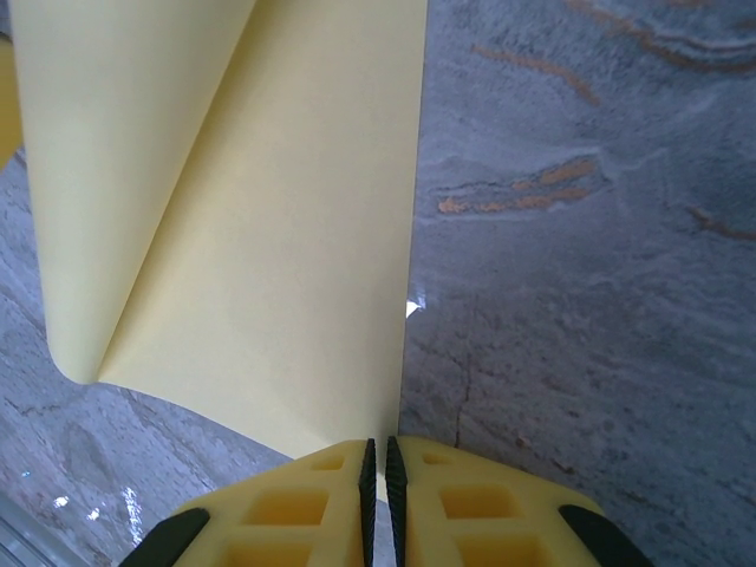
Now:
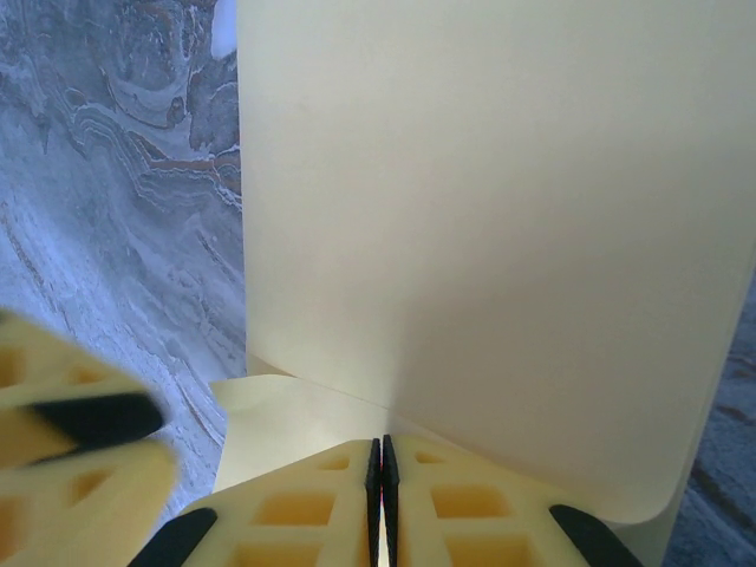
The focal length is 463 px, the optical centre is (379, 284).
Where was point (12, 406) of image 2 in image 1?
out of view
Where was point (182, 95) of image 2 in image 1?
out of view
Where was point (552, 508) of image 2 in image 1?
on the gripper
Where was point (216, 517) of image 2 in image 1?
on the gripper
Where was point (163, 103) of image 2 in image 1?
out of view
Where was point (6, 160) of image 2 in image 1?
out of view
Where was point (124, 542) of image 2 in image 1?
out of view
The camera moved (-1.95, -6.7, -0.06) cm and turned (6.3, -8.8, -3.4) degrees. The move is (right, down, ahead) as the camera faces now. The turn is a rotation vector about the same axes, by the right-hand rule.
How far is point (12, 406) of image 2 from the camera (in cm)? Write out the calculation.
In image 1: out of view, so can't triangulate
Depth ≈ 8.1 cm
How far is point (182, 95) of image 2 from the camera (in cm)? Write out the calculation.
In image 1: out of view, so can't triangulate
Depth ≈ 11.9 cm
